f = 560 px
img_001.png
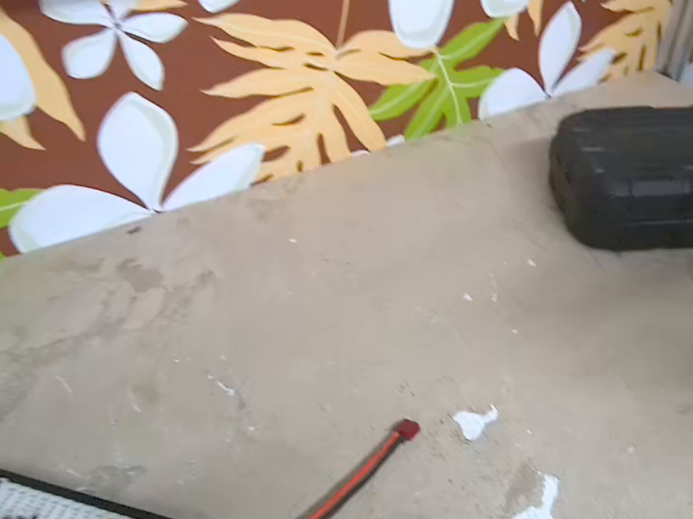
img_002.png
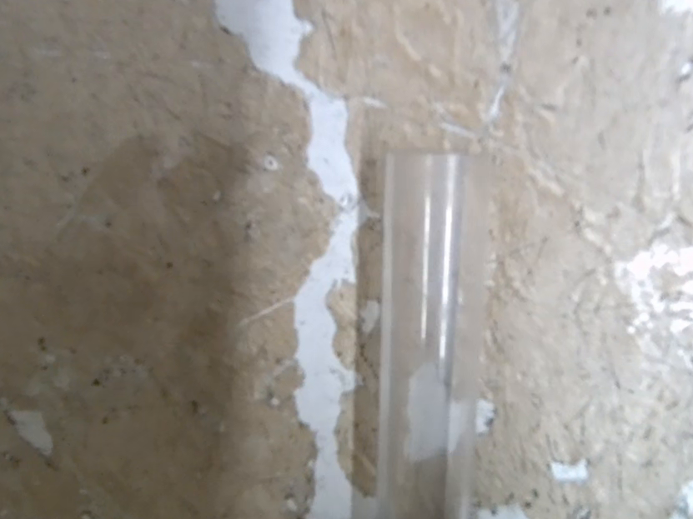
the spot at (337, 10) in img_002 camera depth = 85 millimetres.
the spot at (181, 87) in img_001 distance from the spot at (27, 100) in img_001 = 115 millimetres.
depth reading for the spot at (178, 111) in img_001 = 528 millimetres.
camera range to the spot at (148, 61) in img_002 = 91 millimetres.
